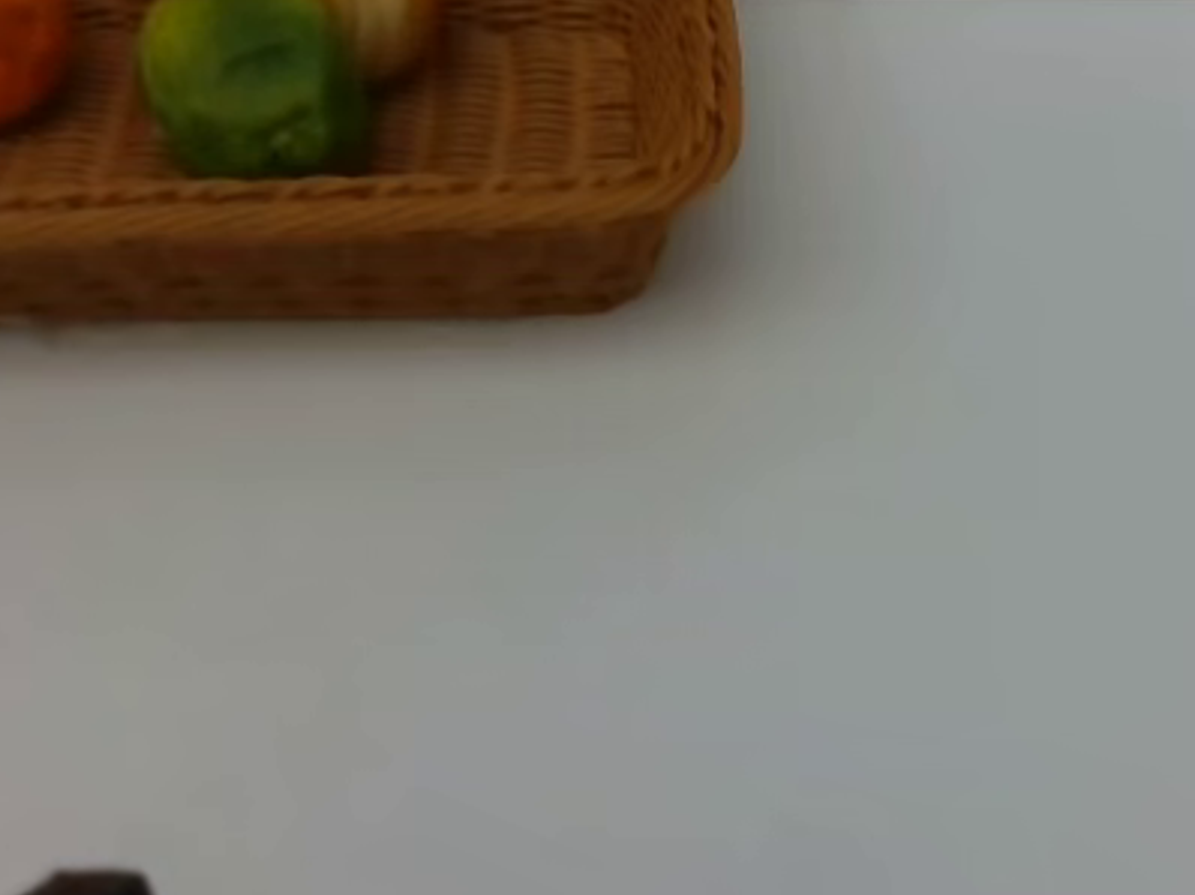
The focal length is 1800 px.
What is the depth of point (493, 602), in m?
0.479
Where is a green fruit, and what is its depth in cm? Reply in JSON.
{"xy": [253, 94], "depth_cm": 52.2}
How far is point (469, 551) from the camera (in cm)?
49.1
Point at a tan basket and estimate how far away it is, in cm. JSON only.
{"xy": [568, 112], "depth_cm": 61.1}
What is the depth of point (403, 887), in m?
0.420
